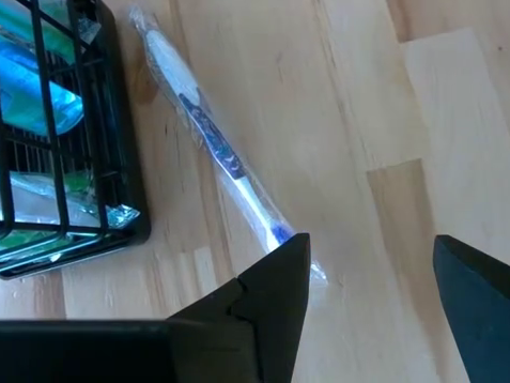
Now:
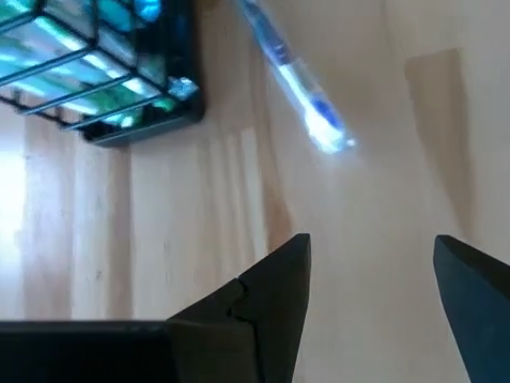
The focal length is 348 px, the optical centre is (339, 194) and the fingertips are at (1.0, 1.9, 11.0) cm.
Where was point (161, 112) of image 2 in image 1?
[99, 242]
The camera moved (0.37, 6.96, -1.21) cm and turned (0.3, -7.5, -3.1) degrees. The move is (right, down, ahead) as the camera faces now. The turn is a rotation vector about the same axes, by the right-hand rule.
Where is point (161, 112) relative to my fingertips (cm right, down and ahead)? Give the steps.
Match in image 1: (99, 242)
Lens distortion: small
With the camera's turn undone = (99, 242) rotated by (-0.3, 7.5, 3.1) degrees = (159, 229)
Disparity in y = 229 - 112 = 117 px
Pixels from centre = 229 - 194 = 35 px
Depth = (focal length × move down - pixels from centre × move ahead) / disparity = (348 × 6.96 - 35 × (-1.21)) / 117 = (2422.08 - (-42.35)) / 117 = 2464.43 / 117 = 21.1 cm
Right of the camera = (x - centre x) × depth / focal length = (161 - 339) × 21.1 / 348 = -10.8 cm
Down from the camera = (y - centre y) × depth / focal length = (112 - 194) × 21.1 / 348 = -5.0 cm
Offset = (right, down, depth) - fingertips = (-10.8, -5.0, 21.1) - (1.0, 1.9, 11.0) = (-11.8, -6.9, 10.1) cm
Between the fingers? no
